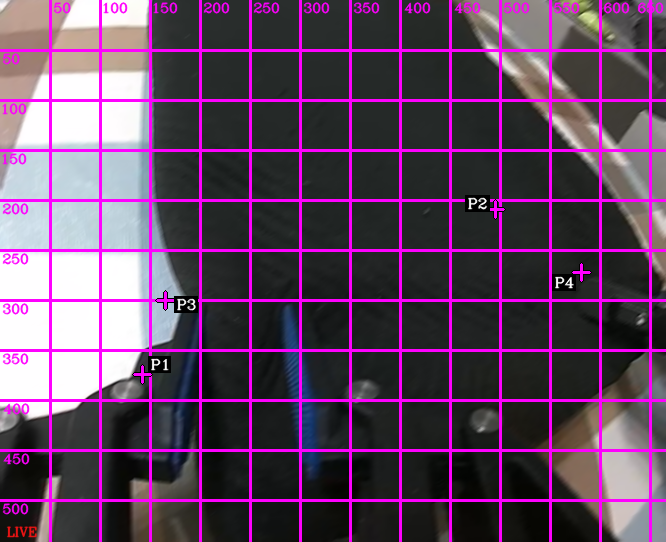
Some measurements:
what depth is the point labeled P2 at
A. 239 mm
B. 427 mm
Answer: A.
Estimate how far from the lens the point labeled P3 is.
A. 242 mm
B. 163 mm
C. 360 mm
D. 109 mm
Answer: B.
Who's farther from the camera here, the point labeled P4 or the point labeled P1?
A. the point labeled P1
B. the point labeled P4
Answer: B.
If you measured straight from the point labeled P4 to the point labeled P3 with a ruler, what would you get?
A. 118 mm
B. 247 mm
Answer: B.
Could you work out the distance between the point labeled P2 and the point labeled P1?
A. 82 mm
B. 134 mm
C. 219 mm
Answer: C.
